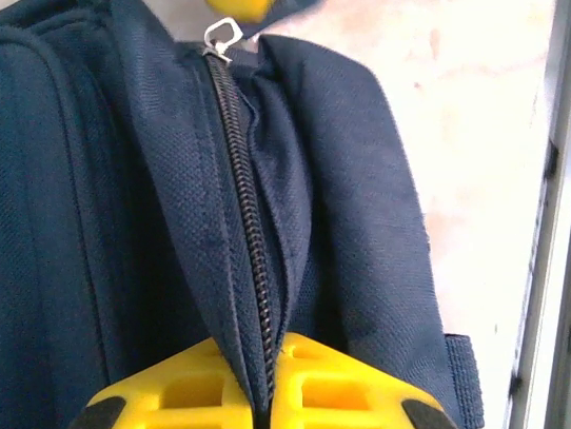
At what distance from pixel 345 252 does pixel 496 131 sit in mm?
162

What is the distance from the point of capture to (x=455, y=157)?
215mm

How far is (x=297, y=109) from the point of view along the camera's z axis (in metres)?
0.108

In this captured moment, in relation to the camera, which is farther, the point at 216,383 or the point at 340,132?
the point at 340,132

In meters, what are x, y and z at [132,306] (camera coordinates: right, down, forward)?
(-0.039, 0.024, 0.105)

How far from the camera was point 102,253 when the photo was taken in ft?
0.341

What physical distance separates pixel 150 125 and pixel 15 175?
5.9cm

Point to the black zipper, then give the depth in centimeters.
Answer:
[247, 180], 8.2 centimeters

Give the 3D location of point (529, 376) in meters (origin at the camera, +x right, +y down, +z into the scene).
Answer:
(0.104, 0.069, 0.185)

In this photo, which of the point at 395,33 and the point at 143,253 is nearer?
the point at 143,253

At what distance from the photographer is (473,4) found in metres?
0.241

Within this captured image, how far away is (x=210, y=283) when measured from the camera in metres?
0.074

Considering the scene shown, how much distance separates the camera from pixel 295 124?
10.8cm

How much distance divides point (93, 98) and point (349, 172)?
7.6 cm

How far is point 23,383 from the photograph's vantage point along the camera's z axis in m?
0.100

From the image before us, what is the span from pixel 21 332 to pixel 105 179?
0.147ft

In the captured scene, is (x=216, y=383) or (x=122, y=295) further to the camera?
(x=122, y=295)

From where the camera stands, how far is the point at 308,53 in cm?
11.3
